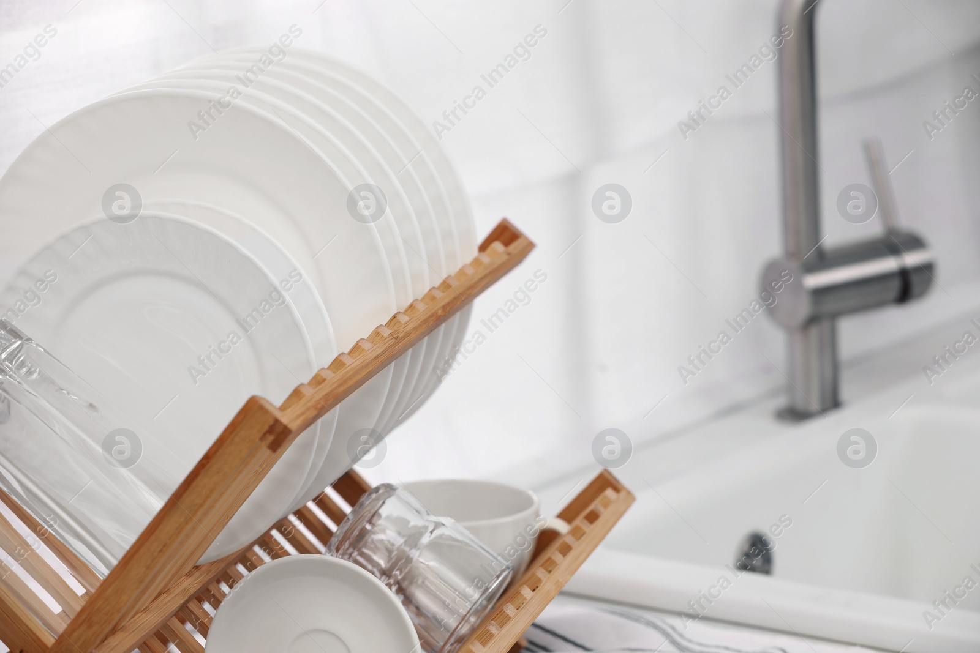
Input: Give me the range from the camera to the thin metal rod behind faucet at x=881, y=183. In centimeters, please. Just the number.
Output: 100.5
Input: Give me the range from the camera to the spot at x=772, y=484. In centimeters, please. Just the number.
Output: 88.7
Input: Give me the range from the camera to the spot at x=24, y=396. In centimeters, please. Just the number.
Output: 51.1
